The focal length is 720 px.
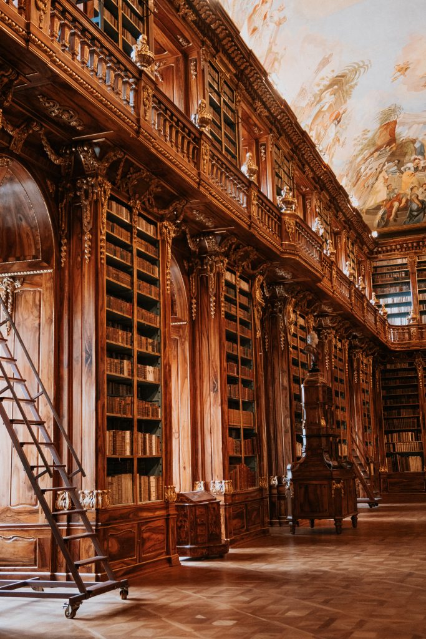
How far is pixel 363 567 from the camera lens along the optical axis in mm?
6836

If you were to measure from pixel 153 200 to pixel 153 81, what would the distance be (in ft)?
4.69

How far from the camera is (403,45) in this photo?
16828mm

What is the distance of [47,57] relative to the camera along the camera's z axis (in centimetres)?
539

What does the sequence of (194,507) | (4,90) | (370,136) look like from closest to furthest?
(4,90)
(194,507)
(370,136)

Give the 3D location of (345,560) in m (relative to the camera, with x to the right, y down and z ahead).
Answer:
(1.36, 2.47, 7.37)

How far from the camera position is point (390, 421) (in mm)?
21188

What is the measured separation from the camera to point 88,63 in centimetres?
607

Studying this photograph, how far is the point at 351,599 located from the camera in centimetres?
529

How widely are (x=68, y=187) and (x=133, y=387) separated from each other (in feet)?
6.92

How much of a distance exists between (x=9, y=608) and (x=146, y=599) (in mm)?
1018

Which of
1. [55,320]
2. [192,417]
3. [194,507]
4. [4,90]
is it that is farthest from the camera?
[192,417]

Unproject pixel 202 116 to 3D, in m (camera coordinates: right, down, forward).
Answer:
(-0.13, -2.41, 8.53)

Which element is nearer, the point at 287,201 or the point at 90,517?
the point at 90,517

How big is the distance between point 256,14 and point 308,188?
154 inches

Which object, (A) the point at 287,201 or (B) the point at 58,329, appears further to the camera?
(A) the point at 287,201

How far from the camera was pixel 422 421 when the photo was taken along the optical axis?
2066cm

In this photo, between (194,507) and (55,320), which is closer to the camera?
(55,320)

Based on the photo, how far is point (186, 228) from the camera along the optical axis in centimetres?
947

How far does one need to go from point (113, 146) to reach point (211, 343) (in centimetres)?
365

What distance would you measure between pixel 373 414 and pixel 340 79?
362 inches

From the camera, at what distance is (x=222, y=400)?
31.6 feet

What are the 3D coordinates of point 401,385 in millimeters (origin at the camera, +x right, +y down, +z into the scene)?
(5638, 1988, 21500)
